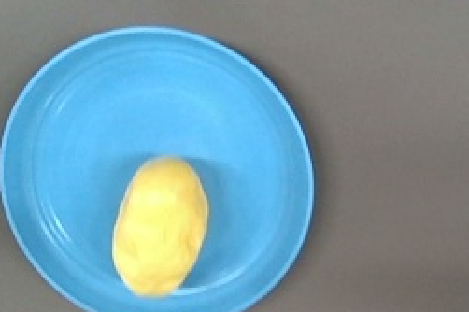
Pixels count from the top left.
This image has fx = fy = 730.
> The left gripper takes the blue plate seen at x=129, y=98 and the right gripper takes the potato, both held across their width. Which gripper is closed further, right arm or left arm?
Right arm.
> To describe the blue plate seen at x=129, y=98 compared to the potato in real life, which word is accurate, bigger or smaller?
Bigger.
